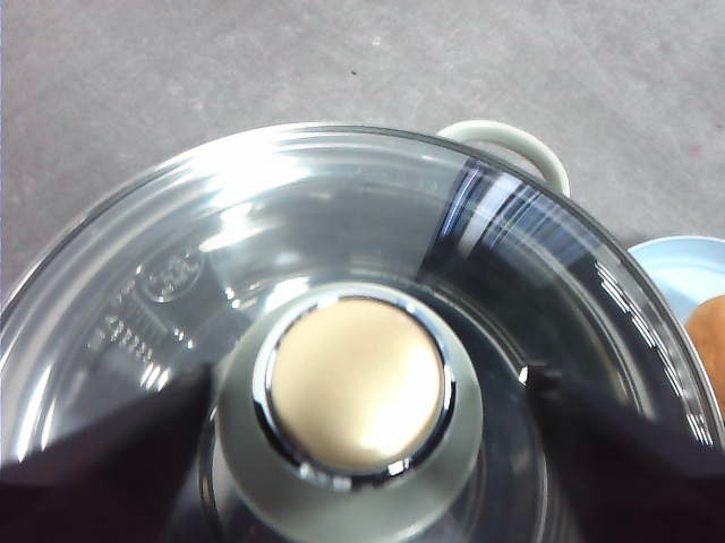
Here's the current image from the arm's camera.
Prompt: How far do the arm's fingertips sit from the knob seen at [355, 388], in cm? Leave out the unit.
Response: 1.6

